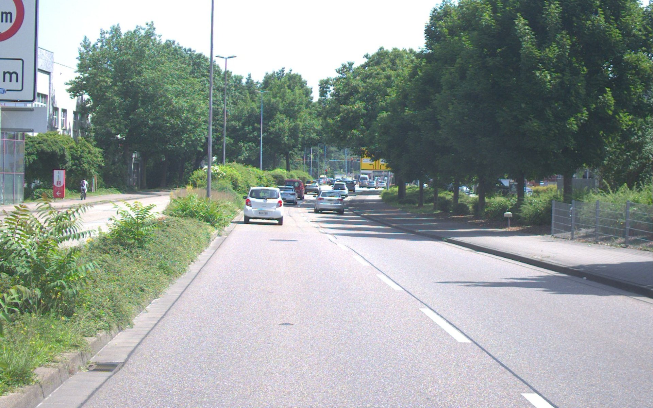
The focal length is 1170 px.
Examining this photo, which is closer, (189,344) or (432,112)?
(189,344)

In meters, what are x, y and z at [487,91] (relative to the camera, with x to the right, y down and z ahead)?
(5.47, -3.62, 39.08)

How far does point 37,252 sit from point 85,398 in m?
3.95

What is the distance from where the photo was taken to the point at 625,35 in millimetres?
36943

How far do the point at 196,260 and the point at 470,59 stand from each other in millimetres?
27225

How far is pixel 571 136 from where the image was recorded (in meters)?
37.2

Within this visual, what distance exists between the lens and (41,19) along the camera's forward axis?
11.1 metres

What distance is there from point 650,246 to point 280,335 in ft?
56.0

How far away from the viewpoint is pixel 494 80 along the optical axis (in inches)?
1597

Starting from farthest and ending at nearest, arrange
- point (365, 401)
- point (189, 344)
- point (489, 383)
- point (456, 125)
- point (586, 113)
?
1. point (456, 125)
2. point (586, 113)
3. point (189, 344)
4. point (489, 383)
5. point (365, 401)

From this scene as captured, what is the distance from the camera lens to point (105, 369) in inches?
387

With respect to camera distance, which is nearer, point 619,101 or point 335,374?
point 335,374

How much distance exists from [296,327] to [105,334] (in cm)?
262

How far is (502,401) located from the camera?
8.44 m

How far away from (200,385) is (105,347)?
1796mm

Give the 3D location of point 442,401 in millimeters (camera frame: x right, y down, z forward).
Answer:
(859, 1456, 8492)

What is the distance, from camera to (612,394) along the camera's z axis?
8.83m

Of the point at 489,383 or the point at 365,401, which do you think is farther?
the point at 489,383

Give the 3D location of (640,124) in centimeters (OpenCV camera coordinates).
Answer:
(1100, -260, 4051)

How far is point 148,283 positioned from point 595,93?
2526 centimetres

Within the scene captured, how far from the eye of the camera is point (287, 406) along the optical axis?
26.8 feet

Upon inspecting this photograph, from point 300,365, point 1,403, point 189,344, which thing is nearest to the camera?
point 1,403

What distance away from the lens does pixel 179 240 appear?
22.4m
